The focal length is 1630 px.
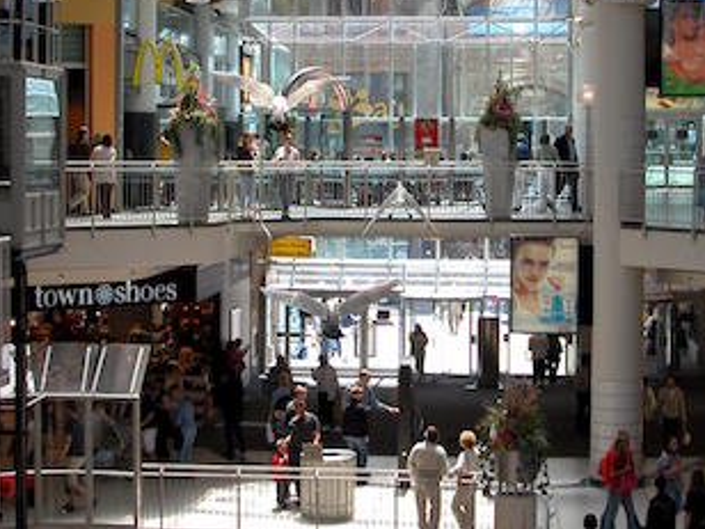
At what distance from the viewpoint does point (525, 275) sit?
107ft

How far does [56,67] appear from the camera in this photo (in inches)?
716

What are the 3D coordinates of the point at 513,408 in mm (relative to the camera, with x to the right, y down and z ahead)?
(1870, 1663, 19052)

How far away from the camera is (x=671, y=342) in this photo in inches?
1447

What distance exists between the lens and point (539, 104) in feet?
152

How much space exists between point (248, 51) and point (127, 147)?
11487 millimetres

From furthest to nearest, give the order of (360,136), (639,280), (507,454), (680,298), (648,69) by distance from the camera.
(360,136)
(680,298)
(648,69)
(639,280)
(507,454)

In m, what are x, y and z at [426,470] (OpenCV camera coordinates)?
(0.88, 2.43, 19.51)

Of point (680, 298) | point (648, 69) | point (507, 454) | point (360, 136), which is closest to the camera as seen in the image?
point (507, 454)

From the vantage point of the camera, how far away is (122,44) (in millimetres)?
32902

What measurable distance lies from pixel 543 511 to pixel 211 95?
23834mm

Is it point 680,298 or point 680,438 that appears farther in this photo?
point 680,298

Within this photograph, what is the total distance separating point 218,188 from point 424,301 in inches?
741

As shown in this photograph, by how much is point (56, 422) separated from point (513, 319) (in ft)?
46.3

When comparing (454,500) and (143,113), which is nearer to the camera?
(454,500)

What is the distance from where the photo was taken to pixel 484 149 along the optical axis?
28663 mm

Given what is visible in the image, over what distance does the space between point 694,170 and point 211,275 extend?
1376 centimetres

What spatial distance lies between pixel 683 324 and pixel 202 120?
57.8 feet

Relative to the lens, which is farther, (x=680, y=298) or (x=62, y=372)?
(x=680, y=298)

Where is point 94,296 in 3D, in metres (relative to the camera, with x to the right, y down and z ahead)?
(-3.97, 0.49, 25.32)

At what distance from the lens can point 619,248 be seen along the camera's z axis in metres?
25.3

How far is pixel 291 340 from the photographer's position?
42219 mm

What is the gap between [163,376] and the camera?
28.0 m
